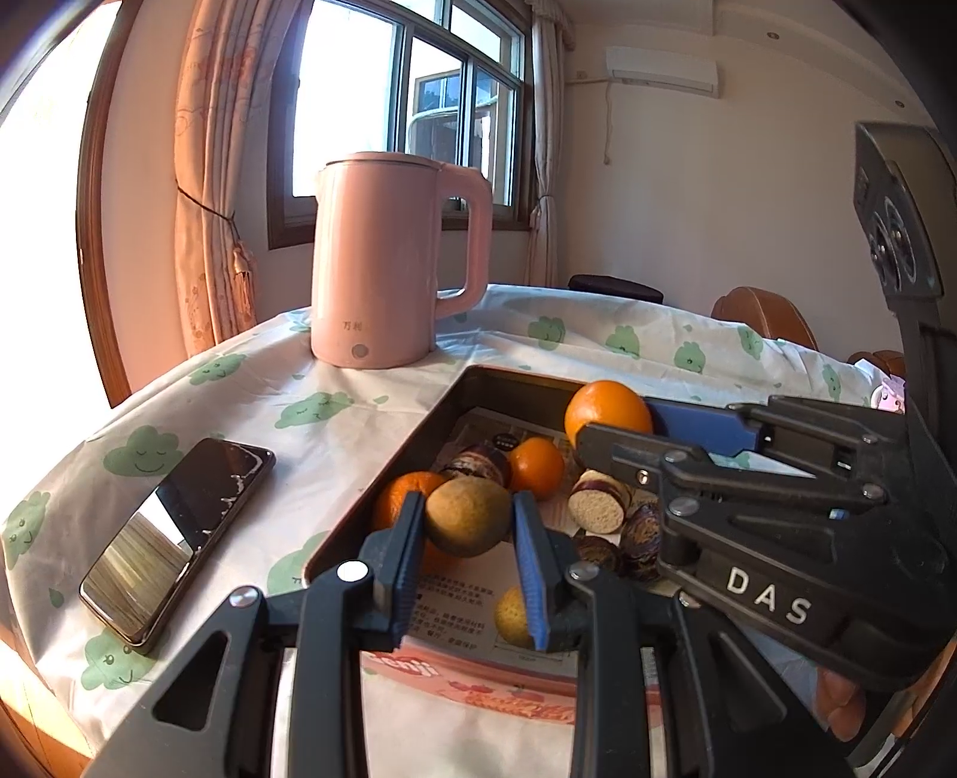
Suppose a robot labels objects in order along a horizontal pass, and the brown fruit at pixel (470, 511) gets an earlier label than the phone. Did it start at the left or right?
Right.

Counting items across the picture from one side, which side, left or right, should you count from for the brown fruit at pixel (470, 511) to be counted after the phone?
Left.

